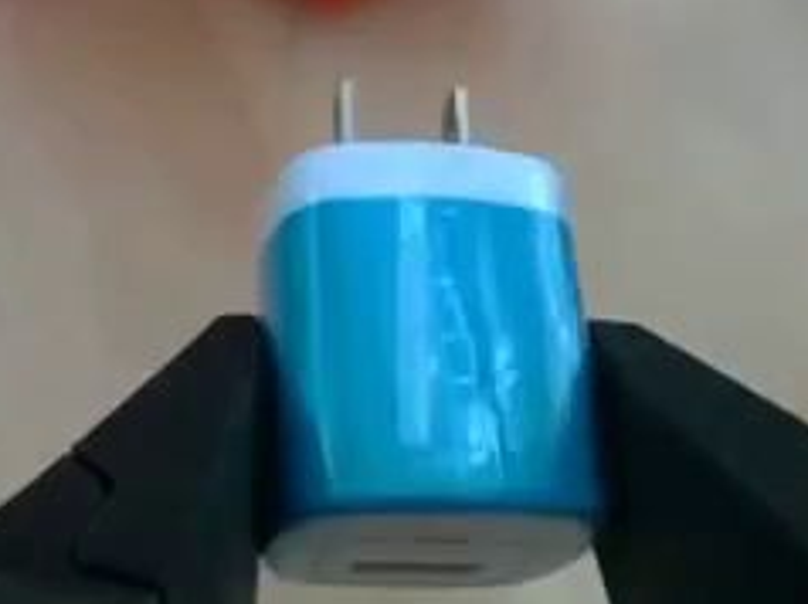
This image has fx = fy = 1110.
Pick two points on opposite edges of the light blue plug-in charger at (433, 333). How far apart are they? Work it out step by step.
Actual size ≈ 2.7 cm
Opposite edges: (273, 336), (585, 331)
Size in pixels = √((585 − 273)² + (336 − 331)²) = 312 px
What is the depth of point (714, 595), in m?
0.073
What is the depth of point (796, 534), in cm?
6.3
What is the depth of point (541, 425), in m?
0.087
